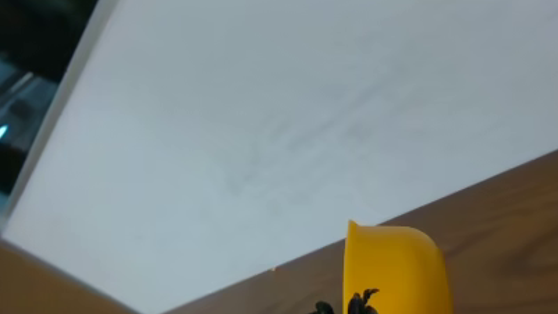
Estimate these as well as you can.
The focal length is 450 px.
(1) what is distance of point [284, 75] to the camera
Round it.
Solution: The camera is 17 inches from point [284, 75].
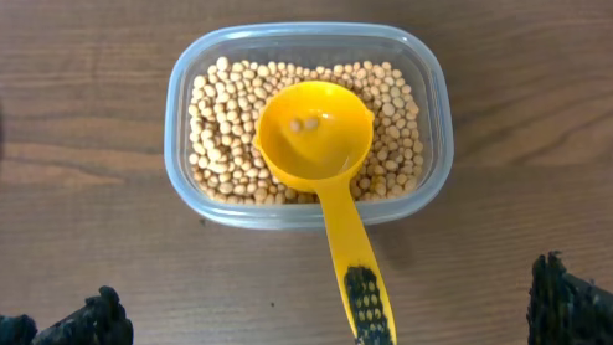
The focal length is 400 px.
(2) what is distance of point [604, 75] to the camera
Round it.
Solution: The camera is 13 inches from point [604, 75].
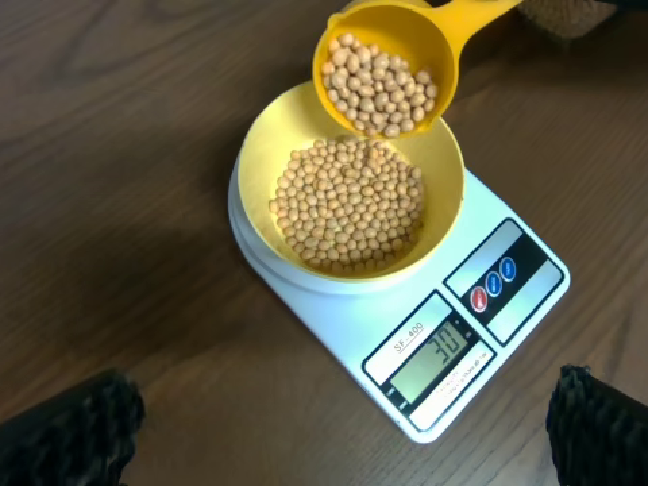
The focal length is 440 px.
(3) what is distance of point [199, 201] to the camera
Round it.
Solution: The camera is 12 inches from point [199, 201].
